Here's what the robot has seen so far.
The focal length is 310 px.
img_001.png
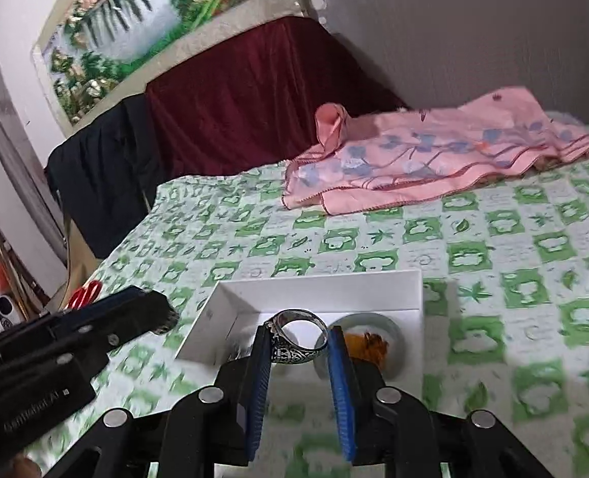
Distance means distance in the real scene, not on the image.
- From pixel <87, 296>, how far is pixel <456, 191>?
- 60.5 cm.
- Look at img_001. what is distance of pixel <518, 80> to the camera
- 50.7 cm.
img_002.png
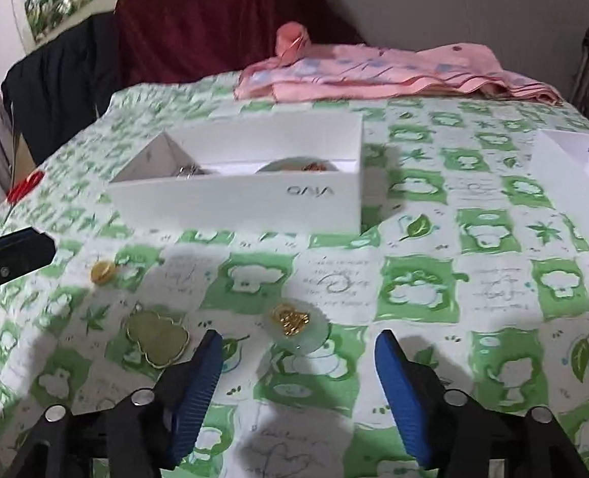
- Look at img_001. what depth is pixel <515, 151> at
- 33.4 cm.
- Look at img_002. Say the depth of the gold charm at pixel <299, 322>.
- 14.8 cm.
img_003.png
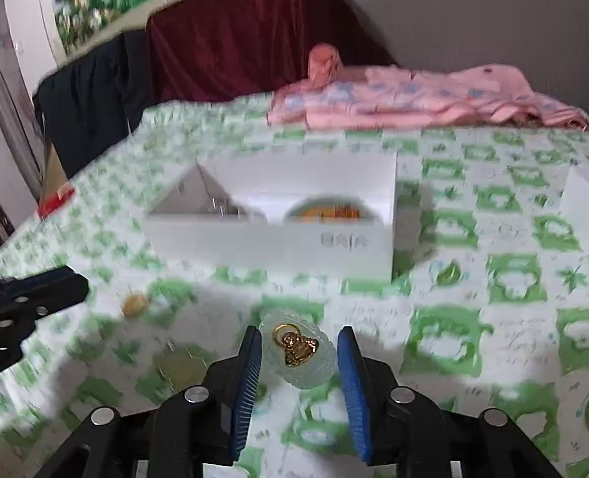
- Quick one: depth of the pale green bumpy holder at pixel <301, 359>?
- 12.1 cm.
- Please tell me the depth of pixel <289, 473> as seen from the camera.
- 10.9 cm.
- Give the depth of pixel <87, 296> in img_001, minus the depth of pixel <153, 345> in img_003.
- 28.9 cm.
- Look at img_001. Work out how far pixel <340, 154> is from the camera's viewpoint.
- 50.4 cm.
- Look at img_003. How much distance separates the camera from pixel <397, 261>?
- 19.7 cm.
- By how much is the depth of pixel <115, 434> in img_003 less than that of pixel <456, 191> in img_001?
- 29.0 cm.
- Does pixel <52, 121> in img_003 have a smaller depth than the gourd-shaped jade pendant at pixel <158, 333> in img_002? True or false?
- False.
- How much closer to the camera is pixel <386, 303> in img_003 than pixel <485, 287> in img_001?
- 5.4 cm.
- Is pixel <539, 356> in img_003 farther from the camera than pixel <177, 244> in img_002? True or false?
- False.
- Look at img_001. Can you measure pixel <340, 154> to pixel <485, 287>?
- 34.2 cm.
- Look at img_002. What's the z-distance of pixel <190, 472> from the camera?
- 9.8 cm.
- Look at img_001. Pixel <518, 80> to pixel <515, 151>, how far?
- 36.7 cm.
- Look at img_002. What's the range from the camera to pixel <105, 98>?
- 74.6 cm.
